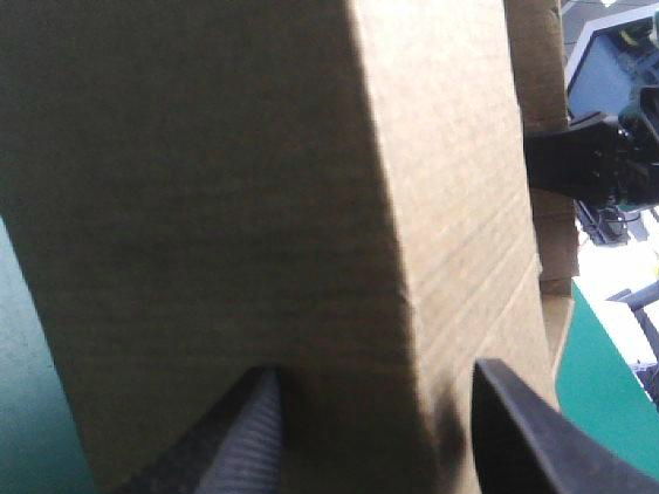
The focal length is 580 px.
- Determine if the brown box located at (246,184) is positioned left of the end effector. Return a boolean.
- true
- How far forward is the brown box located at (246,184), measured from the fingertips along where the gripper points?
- Close to 0.006 m.
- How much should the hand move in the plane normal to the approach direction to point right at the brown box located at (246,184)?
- Shift 0.025 m left and 0.045 m up.
